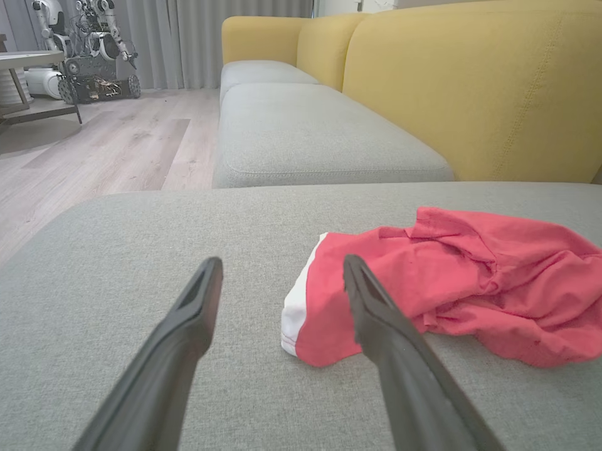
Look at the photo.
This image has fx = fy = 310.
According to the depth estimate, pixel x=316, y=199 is 0.457 m from the camera.
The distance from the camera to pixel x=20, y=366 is 0.210 m.
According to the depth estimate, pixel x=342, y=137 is 0.774 m from the camera.
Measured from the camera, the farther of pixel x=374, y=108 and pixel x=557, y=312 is pixel x=374, y=108.
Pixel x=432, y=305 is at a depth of 0.243 m.
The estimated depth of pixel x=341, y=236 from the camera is 0.304 m.
